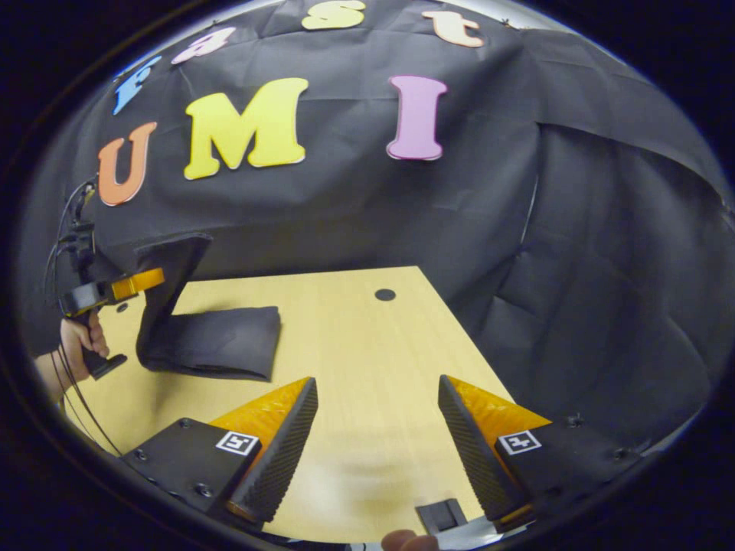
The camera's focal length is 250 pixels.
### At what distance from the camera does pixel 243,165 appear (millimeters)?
Roughly 525mm.

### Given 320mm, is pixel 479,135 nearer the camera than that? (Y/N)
N

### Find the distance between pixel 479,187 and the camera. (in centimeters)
Maybe 68.4cm.

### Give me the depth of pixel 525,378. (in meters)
Maybe 0.853m.

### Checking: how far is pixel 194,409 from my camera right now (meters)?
About 0.283m from the camera.

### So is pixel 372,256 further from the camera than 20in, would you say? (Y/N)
Y

